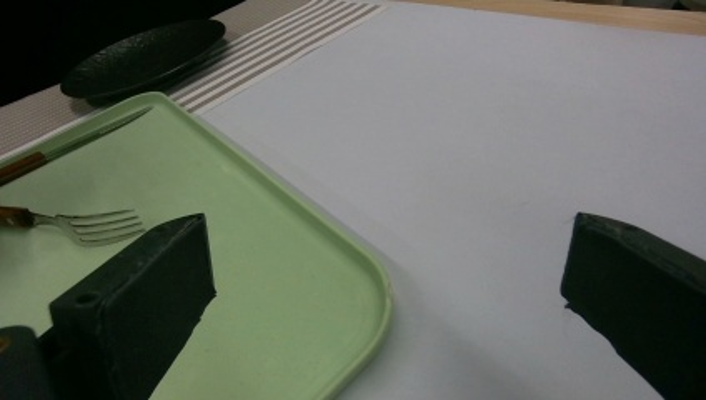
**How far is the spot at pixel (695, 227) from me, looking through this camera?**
164 millimeters

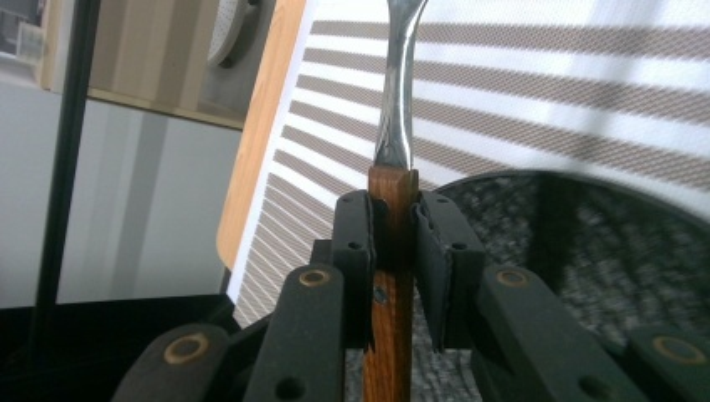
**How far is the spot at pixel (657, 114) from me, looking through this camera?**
140 millimeters

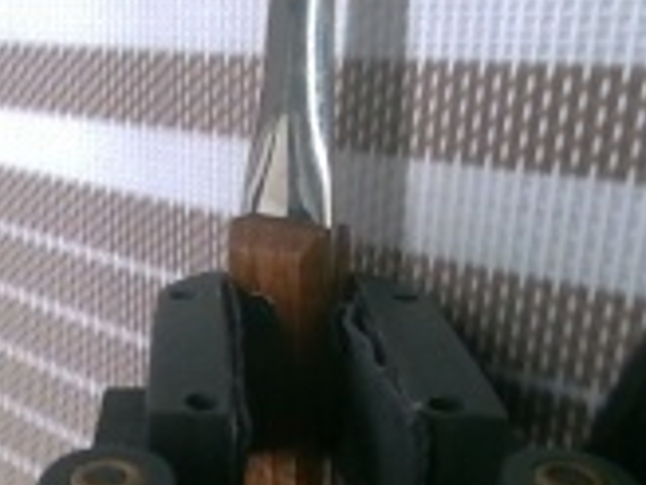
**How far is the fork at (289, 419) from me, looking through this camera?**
93 millimeters

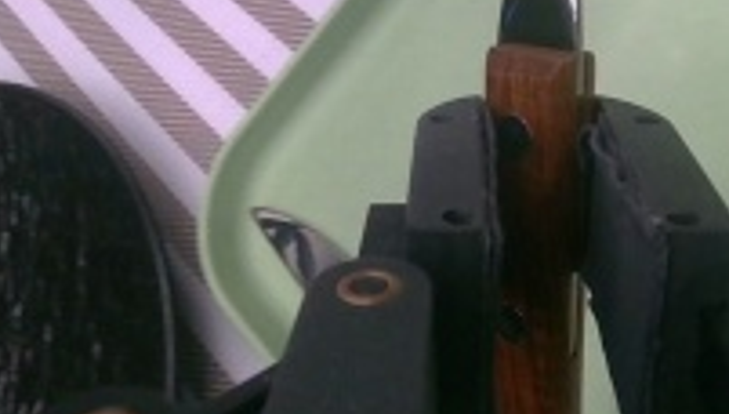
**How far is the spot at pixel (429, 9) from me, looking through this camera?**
215 millimeters

